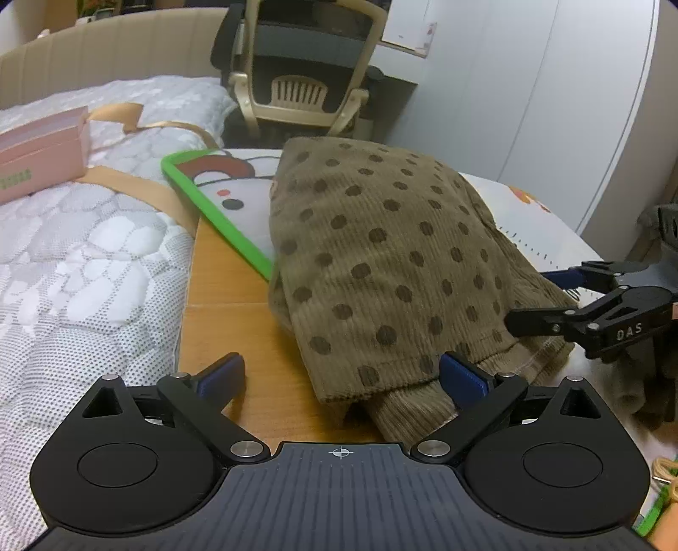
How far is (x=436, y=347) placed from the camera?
0.488 ft

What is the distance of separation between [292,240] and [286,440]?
10.5 cm

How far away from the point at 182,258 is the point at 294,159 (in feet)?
0.39

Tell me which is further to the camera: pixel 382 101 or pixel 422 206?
pixel 382 101

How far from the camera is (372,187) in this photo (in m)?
0.18

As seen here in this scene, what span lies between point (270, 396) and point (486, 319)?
129 mm

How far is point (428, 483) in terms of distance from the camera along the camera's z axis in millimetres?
50

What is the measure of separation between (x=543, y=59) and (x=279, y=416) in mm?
1201

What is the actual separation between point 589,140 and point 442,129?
756mm

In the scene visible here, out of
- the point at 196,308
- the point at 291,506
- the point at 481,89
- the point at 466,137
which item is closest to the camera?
the point at 291,506

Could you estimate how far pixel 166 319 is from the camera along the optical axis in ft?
0.60

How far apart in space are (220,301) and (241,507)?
0.16 metres

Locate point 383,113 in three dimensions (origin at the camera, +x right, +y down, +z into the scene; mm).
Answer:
(266, -1027, 1759)

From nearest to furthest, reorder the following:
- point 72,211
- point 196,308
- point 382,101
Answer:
1. point 196,308
2. point 72,211
3. point 382,101

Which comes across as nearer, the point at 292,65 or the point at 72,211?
the point at 72,211

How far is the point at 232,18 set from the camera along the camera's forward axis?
2.373 feet

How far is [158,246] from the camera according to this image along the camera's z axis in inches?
8.92

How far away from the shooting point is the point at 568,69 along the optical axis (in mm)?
619

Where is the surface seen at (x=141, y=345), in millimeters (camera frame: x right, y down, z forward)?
(-119, 39, 160)

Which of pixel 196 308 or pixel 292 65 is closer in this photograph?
pixel 196 308

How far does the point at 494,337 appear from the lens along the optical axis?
17.3 centimetres

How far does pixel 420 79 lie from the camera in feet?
4.50

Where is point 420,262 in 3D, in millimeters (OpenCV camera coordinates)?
(42, -9, 163)
